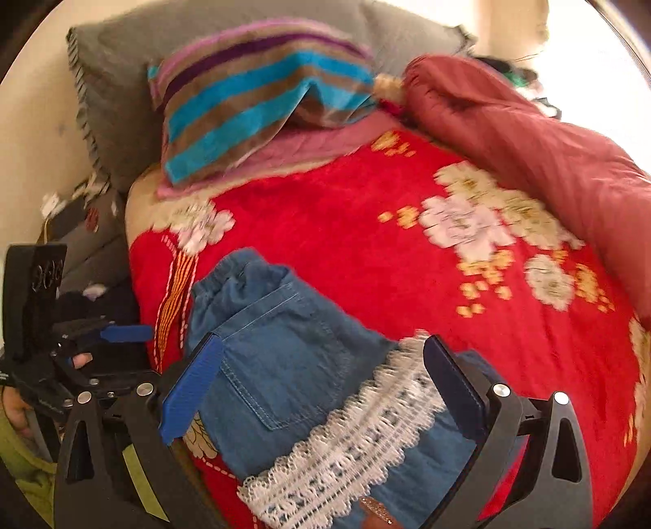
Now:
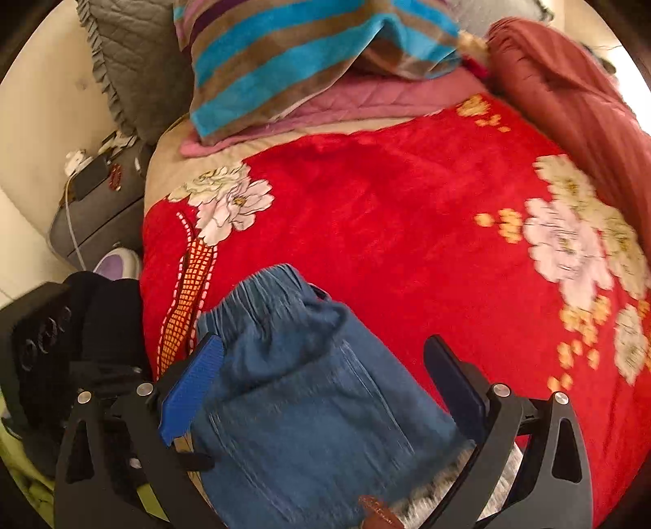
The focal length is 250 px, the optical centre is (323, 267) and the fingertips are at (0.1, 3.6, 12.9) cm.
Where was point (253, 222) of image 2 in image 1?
[221, 239]
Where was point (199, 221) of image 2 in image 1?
[180, 242]
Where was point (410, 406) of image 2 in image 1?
[345, 326]
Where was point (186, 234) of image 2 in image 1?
[171, 252]
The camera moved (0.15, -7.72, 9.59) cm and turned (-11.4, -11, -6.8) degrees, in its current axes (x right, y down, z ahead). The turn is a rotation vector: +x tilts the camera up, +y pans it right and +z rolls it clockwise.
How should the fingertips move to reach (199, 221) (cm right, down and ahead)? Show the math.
Match in image 1: (180, 242)
Lens distortion: too large to triangulate
Depth by eye ≈ 25.9 cm
Right of the camera ≈ -14.4 cm
Down from the camera ≈ -5.4 cm
From the fingertips = (right, down, depth) - fingertips = (-14.4, -5.4, 25.9) - (0.1, 3.6, 12.9) = (-14.5, -9.0, 13.0) cm
Between the fingers? no
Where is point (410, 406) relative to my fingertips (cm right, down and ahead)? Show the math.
Match in image 1: (345, 326)
Lens distortion: too large to triangulate
Depth by eye ≈ 13.5 cm
Right of the camera ≈ 5.5 cm
Down from the camera ≈ 8.9 cm
From the fingertips = (right, down, depth) - fingertips = (5.5, 8.9, 13.5) - (0.1, 3.6, 12.9) = (5.4, 5.3, 0.6) cm
Between the fingers? no
